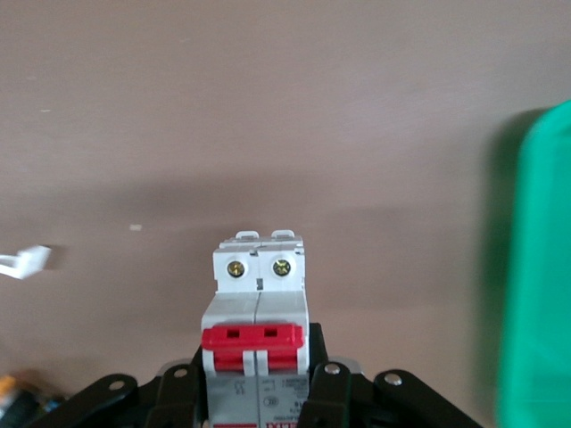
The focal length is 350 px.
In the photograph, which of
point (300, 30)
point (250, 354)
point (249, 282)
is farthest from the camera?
point (300, 30)

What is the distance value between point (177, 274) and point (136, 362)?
0.084 m

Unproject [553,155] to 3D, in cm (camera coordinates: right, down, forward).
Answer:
(19.0, -4.3, 24.4)

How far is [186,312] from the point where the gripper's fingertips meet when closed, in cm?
12.6

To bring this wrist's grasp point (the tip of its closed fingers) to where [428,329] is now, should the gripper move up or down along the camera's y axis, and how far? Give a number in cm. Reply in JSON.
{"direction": "down", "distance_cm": 2.9}

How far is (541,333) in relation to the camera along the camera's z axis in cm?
26.9

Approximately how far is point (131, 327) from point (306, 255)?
0.150 metres

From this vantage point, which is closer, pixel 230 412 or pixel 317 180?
pixel 230 412

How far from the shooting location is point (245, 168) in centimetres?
24.9

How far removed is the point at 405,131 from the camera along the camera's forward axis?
0.797ft

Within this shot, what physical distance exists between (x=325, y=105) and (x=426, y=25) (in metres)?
0.085

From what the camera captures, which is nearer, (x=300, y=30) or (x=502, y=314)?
(x=300, y=30)

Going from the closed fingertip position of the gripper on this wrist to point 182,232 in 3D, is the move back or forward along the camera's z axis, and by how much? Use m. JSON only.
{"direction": "forward", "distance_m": 0.094}

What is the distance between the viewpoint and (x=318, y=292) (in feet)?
0.869

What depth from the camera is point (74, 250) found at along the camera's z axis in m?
0.261

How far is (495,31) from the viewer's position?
9.08 inches

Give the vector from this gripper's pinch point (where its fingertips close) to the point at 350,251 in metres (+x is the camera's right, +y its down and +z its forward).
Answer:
(0.058, -0.033, 0.095)

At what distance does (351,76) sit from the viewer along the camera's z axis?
0.778ft

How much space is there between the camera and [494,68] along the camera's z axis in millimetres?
234

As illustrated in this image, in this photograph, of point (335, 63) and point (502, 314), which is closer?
point (335, 63)

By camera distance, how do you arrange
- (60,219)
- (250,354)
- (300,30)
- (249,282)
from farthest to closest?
(60,219) → (300,30) → (249,282) → (250,354)

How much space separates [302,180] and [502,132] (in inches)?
5.73

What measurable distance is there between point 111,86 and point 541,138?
28.6 centimetres

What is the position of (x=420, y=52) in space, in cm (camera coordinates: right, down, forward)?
(9.1, -11.1, 23.4)

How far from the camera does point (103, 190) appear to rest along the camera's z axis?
25.3cm

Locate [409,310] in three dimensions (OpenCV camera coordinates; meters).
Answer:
(0.094, 0.074, 0.266)

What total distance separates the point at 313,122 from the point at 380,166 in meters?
0.057
